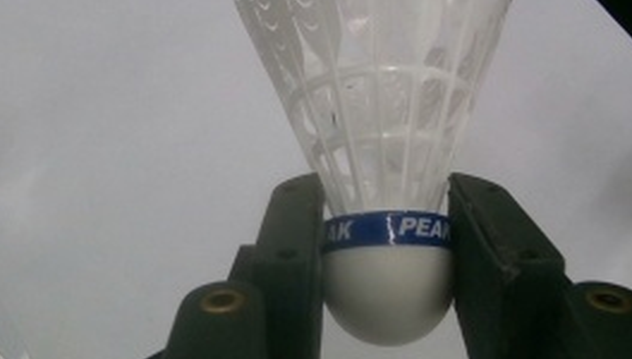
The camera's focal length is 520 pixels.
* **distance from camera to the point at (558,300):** 7.2 cm
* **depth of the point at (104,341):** 26.7 cm
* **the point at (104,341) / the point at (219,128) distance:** 13.9 cm
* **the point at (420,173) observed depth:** 8.5 cm
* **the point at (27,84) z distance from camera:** 30.6 cm
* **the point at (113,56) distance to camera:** 32.8 cm
